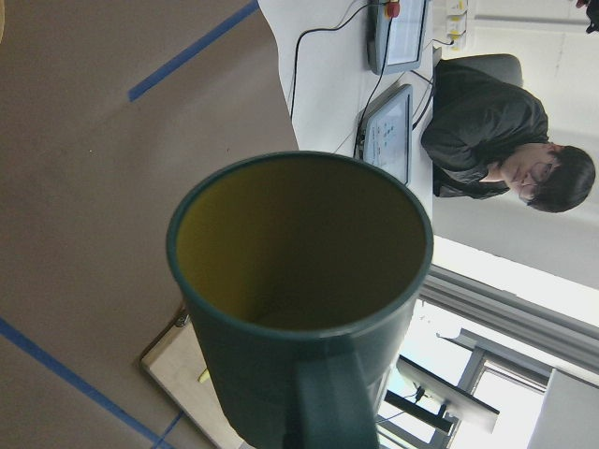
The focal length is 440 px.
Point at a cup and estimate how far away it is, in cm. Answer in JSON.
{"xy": [306, 341], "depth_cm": 10.0}
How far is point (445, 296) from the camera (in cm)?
62.4
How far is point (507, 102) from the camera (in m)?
1.278
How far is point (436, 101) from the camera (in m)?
1.345
